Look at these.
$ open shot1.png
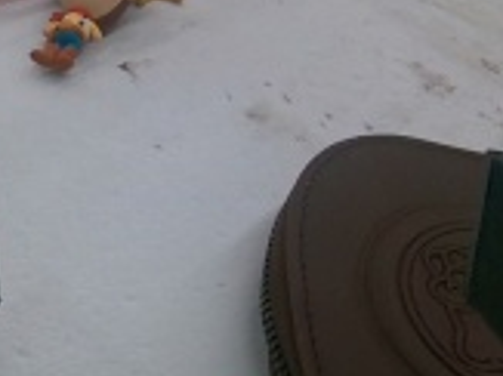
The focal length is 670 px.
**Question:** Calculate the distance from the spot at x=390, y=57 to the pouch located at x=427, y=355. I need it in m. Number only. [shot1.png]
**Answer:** 0.161

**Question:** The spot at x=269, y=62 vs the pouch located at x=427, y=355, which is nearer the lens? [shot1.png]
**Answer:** pouch located at x=427, y=355

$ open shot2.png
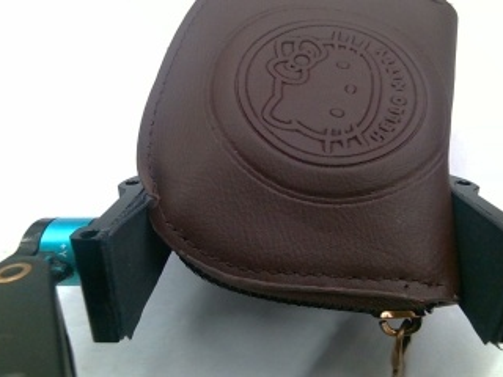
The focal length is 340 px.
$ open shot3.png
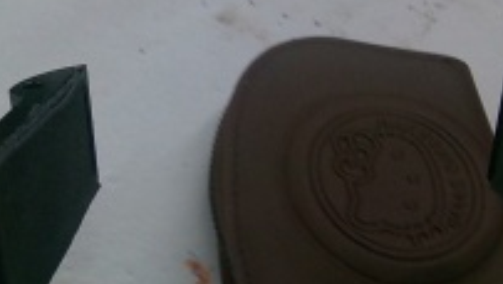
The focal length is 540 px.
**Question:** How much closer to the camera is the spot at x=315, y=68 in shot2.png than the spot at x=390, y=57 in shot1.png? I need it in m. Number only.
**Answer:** 0.194

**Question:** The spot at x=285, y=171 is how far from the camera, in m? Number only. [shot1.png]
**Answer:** 0.215

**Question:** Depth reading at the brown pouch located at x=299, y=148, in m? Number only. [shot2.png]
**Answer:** 0.075

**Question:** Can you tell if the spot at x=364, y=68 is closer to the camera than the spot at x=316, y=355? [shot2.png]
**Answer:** Yes.

